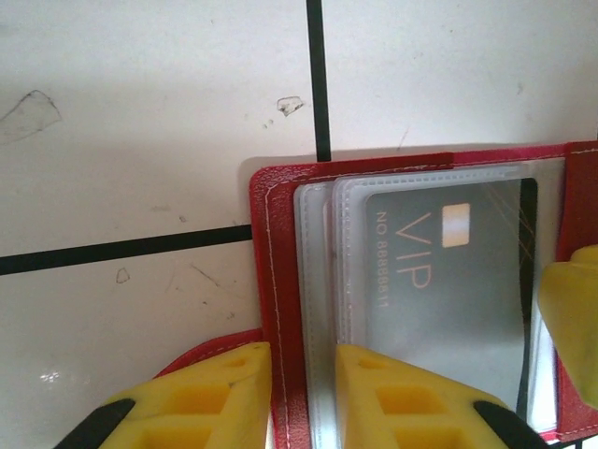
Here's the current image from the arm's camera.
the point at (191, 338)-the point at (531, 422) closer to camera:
the point at (191, 338)
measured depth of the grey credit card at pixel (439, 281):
4.0 inches
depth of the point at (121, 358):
3.5 inches
